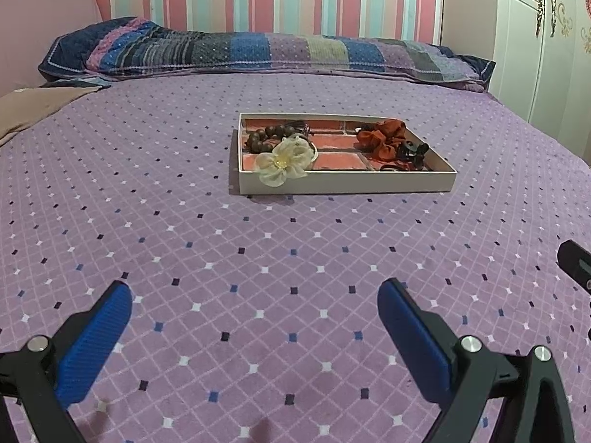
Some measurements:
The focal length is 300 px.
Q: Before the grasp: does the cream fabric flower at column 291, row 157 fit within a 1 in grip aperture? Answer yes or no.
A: No
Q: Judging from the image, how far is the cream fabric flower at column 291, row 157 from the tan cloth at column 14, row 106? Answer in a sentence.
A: That's roughly 38.0 in.
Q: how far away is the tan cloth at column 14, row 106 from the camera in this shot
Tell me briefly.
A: Depth: 29.6 in.
